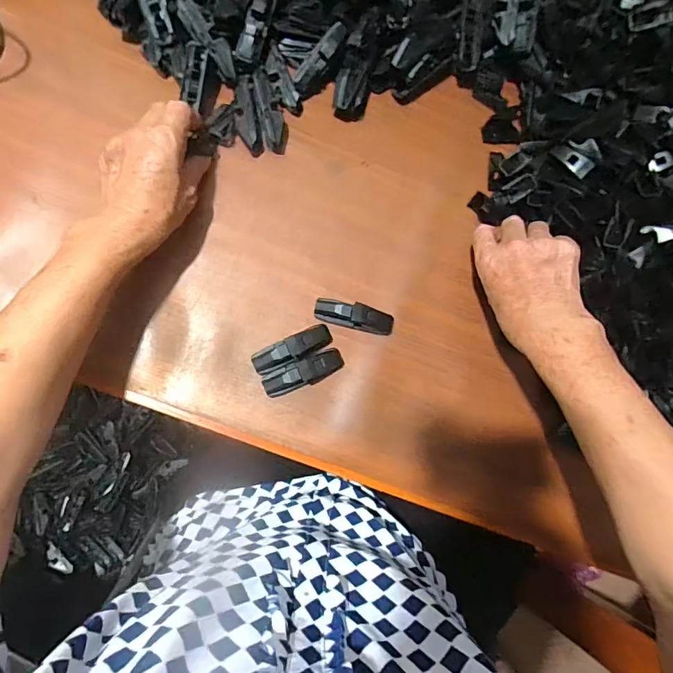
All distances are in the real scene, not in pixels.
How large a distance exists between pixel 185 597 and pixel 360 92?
447mm

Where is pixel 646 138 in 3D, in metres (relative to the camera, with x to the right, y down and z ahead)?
(0.282, -0.180, 0.392)

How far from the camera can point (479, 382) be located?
16.46 inches

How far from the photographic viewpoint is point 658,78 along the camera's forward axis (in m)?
0.388

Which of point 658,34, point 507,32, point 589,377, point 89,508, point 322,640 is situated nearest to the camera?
point 322,640

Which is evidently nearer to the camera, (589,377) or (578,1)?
(589,377)

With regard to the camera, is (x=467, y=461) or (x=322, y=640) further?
(x=467, y=461)

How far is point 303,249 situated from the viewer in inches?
16.08

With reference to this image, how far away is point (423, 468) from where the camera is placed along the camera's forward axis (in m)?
0.405

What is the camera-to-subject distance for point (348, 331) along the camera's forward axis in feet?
1.350

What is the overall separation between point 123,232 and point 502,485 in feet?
1.295

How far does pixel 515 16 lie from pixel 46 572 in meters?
1.083

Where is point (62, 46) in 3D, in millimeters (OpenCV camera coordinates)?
(-259, -274, 407)

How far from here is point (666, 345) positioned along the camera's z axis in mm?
395

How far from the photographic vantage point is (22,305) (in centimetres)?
28.5

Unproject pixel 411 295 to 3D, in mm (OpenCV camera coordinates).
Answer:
(73, -40, 421)

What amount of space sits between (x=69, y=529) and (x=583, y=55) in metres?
1.023

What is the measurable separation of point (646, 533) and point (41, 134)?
0.574 metres

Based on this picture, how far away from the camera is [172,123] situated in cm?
34.2

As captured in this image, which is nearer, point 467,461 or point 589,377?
point 589,377

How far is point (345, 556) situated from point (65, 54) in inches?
20.42

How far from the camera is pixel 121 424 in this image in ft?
2.626

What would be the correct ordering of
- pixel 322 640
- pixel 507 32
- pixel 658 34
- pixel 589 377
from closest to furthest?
1. pixel 322 640
2. pixel 589 377
3. pixel 658 34
4. pixel 507 32
